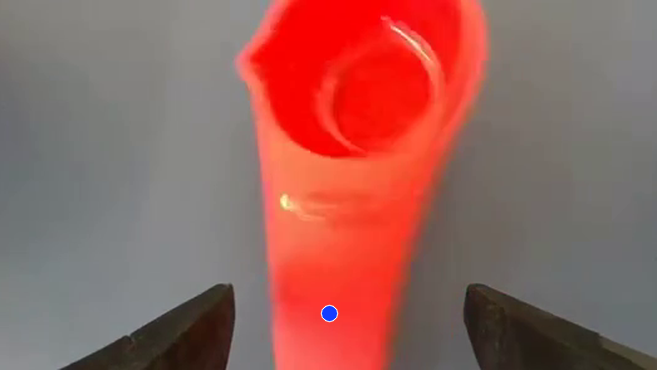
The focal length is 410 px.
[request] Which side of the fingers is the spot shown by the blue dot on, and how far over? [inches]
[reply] 0.2 in left.
